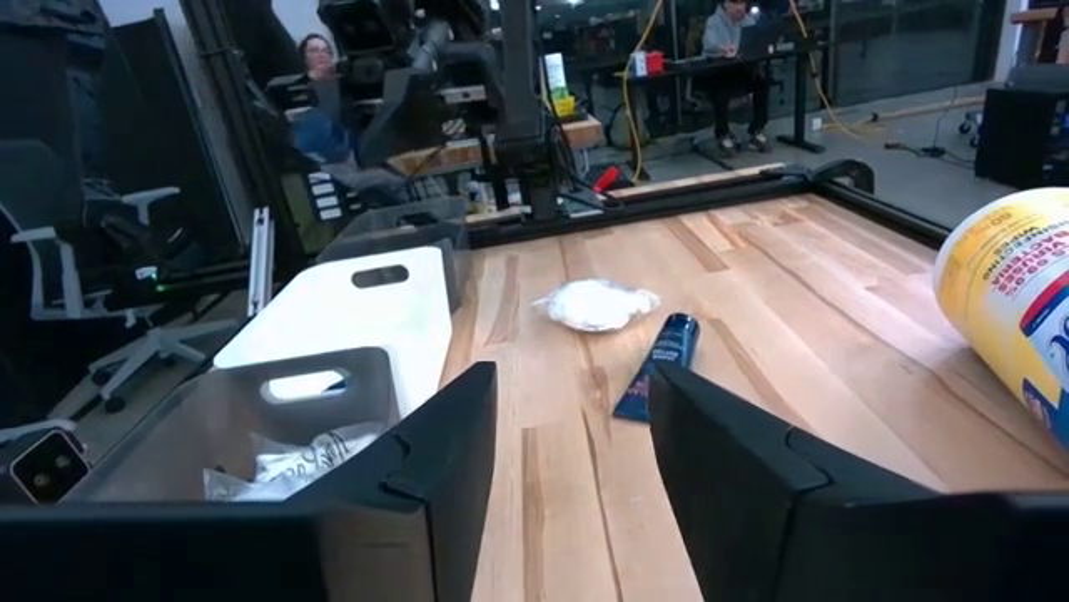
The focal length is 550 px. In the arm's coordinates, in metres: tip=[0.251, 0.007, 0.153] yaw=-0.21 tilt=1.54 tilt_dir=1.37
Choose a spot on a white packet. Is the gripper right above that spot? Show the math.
White packet: pixel (595, 305)
Where the gripper would land: below the image
Gap right in the image ≈ 0.017 m
Gap up in the image ≈ 0.368 m
Image right, in the arm's axes = (cos(yaw), sin(yaw)) = (cos(-0.21), sin(-0.21)) = (0.978, -0.208)
Image up, in the arm's axes = (-sin(yaw), cos(yaw)) = (0.208, 0.978)
Move = gap right × image right + gap up × image up = 0.017 × (0.978, -0.208) + 0.368 × (0.208, 0.978) = (0.093, 0.356) m
Goal = tip + move = (0.251, 0.007) + (0.093, 0.356) = (0.344, 0.363) m
Distance to move = √(0.093² + 0.356²) = 0.368 m
Lined up (within 0.02 m)? 0.368 ≥ 0.02, so no
